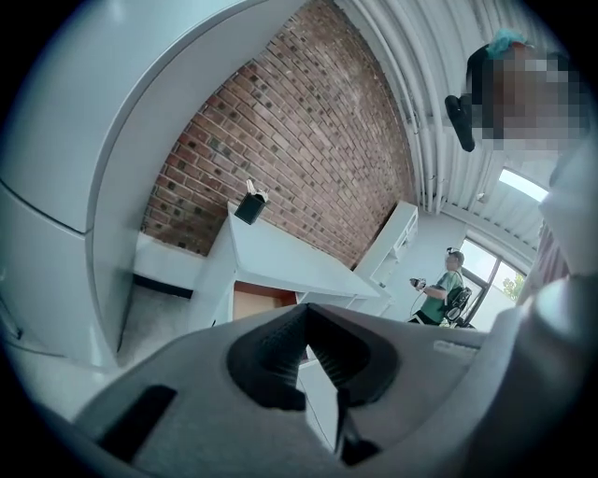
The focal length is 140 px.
Prompt: How far away does the point at (x=179, y=242) sit from the point where this was shot, in cm? No need to be exact. Don't use digits.
Response: Sixty-eight centimetres

Prompt: Can you tell me whether the point at (x=411, y=267) or the point at (x=329, y=183) is closer to the camera?
Response: The point at (x=329, y=183)

Prompt: Tell me how far into the scene the point at (x=417, y=139) sits, measured from the camera. (Unit: cm) No need to be exact. Don't use digits.
Response: One hundred twenty-four centimetres

